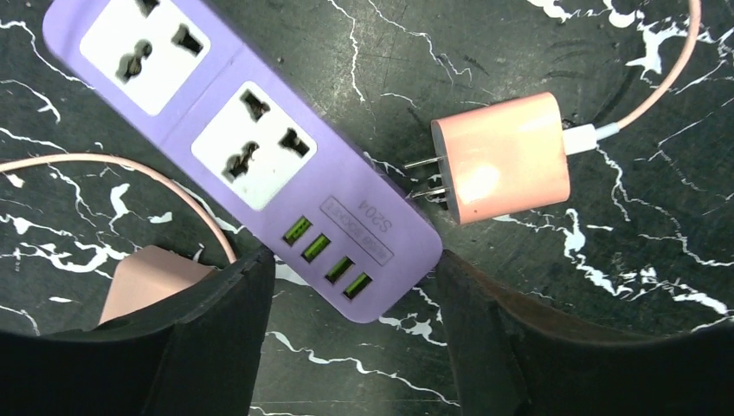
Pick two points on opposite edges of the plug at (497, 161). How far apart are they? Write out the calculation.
Real span: about 4.0 cm
Edges: (485, 108), (509, 212)
Span in pixels = sqrt((509 - 485)^2 + (212 - 108)^2) = 107 px
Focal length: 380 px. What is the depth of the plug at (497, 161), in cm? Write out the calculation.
Distance = focal length * real span / span in pixels = 380 * 4.0 / 107 = 14.2 cm
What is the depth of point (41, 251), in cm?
17.6
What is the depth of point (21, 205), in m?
0.171
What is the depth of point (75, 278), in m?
0.179
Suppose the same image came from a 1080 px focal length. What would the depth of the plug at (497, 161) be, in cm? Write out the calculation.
Distance = focal length * real span / span in pixels = 1080 * 4.0 / 107 = 40.4 cm
